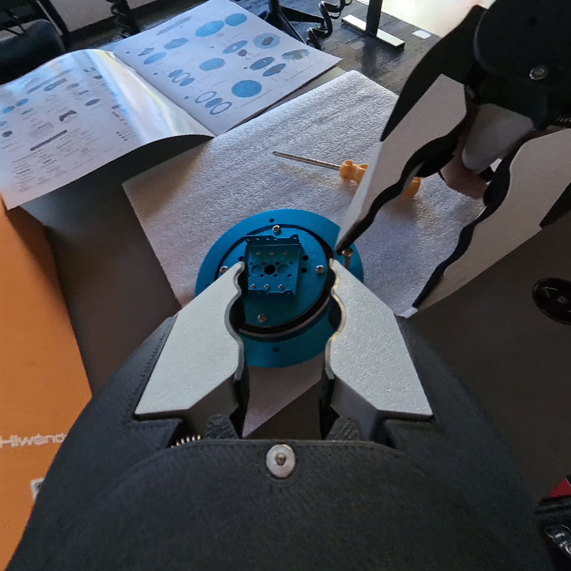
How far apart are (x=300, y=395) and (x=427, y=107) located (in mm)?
179

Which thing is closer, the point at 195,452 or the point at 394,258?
the point at 195,452

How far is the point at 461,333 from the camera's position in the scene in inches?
6.66

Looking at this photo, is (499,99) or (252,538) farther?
(499,99)

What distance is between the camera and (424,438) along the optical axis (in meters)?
0.06

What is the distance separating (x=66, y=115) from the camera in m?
0.28

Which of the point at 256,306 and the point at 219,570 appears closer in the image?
the point at 219,570

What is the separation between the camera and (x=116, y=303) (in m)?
0.21

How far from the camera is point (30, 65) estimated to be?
1053mm

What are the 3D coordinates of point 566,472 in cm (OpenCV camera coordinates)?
(15.1, 10.1, 13.2)

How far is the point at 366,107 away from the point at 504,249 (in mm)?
243

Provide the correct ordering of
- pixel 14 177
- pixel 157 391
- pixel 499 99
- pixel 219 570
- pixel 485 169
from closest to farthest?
pixel 219 570, pixel 157 391, pixel 499 99, pixel 485 169, pixel 14 177

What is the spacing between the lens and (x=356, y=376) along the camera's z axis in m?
0.07

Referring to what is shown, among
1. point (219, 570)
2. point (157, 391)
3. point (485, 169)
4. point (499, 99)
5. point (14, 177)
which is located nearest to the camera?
point (219, 570)

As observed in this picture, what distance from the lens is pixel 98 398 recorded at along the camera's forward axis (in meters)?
0.07

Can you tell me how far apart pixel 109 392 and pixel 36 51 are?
169.5cm

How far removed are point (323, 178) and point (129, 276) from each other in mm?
197

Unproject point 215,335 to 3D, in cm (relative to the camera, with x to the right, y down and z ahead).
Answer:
(-2.4, 1.7, 8.5)

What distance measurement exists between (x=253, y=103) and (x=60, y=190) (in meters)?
0.24

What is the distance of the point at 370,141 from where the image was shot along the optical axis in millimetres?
255

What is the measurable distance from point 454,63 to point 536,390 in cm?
18.9

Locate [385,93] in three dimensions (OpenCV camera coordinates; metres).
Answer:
(0.114, -0.219, 0.287)

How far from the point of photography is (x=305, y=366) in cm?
16.8
